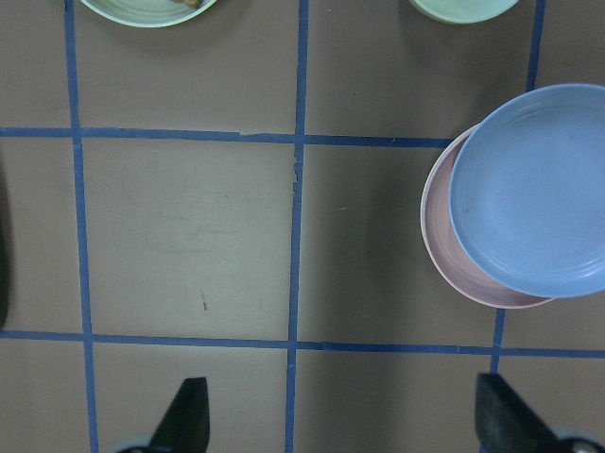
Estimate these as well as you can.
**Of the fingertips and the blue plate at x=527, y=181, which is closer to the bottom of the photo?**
the fingertips

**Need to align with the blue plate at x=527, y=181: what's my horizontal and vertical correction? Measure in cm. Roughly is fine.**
right: 23, up: 7

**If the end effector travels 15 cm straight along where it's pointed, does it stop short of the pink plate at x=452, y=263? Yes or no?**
yes

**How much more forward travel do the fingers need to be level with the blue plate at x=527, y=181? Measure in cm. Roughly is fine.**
31

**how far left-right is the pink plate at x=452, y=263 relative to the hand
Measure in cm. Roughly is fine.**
right: 15

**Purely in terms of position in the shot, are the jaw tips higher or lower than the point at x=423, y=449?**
higher

